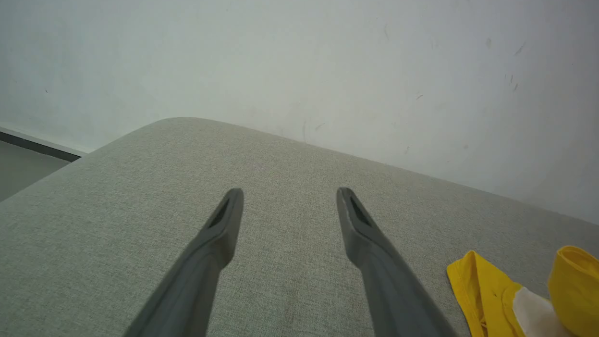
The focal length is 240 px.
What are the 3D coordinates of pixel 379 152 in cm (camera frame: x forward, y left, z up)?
(60.6, -20.5, 4.2)

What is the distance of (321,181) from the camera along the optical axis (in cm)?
34.1

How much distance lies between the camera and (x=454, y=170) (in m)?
0.59

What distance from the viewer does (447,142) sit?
21.97 inches

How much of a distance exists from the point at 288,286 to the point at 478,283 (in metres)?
0.17

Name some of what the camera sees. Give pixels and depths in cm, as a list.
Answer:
- garment (488,292): 20.3 cm

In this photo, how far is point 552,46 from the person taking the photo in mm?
417

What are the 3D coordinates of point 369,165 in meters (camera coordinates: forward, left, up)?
(0.408, -0.120, 0.006)

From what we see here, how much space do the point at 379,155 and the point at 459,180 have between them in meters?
0.21

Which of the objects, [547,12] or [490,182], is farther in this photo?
[490,182]

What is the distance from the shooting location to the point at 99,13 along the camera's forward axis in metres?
0.55

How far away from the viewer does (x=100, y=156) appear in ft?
1.04

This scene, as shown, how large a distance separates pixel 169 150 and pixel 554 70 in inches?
28.44

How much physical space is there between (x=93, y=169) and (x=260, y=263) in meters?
0.25

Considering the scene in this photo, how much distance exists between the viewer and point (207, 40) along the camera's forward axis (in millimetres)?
542

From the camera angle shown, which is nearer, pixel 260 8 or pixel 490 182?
pixel 260 8

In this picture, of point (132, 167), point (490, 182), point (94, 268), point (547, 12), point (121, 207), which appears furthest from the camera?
point (490, 182)

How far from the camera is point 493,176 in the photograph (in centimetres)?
57.9
